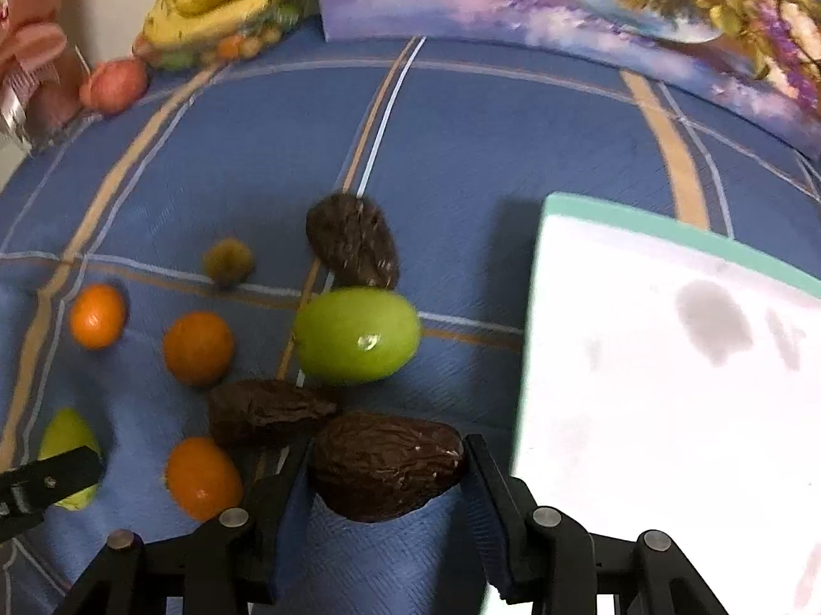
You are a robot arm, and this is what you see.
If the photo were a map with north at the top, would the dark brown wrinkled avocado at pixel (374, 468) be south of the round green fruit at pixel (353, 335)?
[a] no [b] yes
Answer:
[b] yes
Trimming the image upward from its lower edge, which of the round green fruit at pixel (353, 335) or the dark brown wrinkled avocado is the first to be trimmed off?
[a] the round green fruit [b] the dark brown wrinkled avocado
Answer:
[b] the dark brown wrinkled avocado
